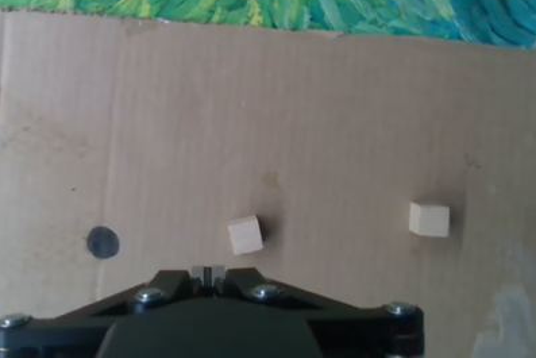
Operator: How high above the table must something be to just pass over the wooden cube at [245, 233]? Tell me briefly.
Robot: It reaches 0.7 inches.
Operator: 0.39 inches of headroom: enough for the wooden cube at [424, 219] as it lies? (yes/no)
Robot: no
